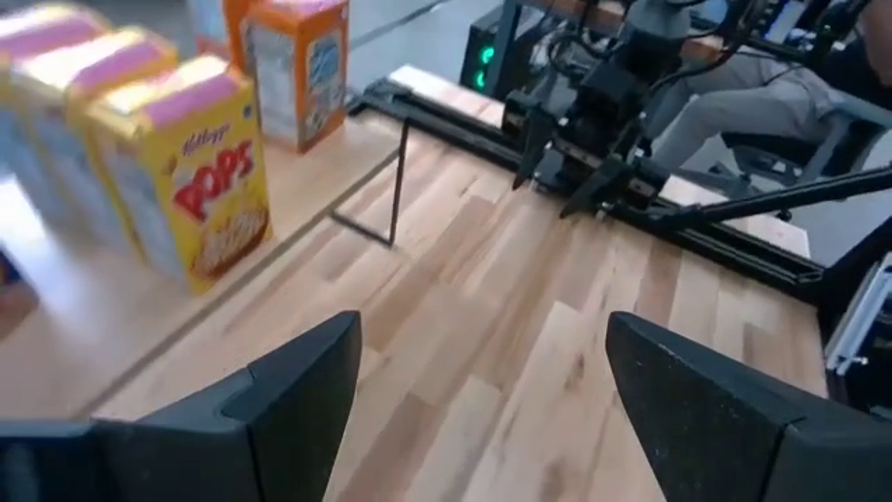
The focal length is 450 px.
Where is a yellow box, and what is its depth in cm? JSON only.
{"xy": [177, 130], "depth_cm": 22.5}
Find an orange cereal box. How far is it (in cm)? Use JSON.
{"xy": [220, 35], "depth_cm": 35.7}
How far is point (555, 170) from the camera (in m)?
0.68
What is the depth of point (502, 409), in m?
0.43
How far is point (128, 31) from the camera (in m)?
0.26
